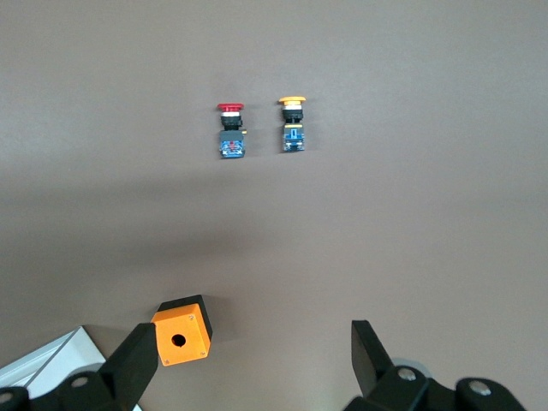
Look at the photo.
- So is pixel [321, 205] further from the camera than 26 cm, would you say?
1) Yes
2) No
- 1)
- What is the distance between the camera and pixel [48, 385]?
1) 159.1 cm
2) 104.0 cm
3) 68.0 cm
4) 44.5 cm
- 4)
- Checking: how far is pixel [321, 205] from the red button @ [229, 131]?
1) 31.6 cm
2) 10.8 cm
3) 18.5 cm
- 3)
- How far does pixel [48, 385] sit from pixel [501, 232]?
1) 72.7 cm
2) 43.1 cm
- 1)
- Give the 3D distance separating pixel [38, 356] and pixel [12, 261].
1) 8.8 cm
2) 29.1 cm
3) 53.0 cm
4) 16.0 cm
- 4)
- Out of the red button @ [229, 131] and pixel [501, 232], which is closer in?
1) the red button @ [229, 131]
2) pixel [501, 232]
- 1)
